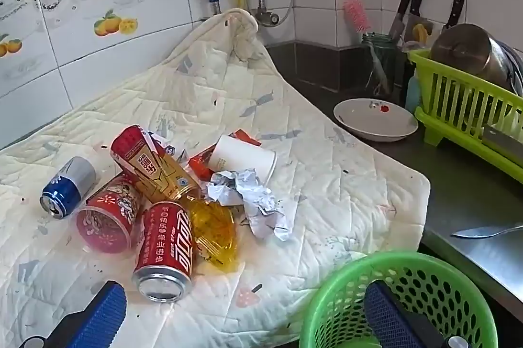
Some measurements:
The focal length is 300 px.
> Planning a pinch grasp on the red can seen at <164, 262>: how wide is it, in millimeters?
About 57 millimeters.
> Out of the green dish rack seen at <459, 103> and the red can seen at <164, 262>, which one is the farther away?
That's the green dish rack.
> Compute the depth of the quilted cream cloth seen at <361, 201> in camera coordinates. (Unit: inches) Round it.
The quilted cream cloth seen at <361, 201> sits about 16 inches away.
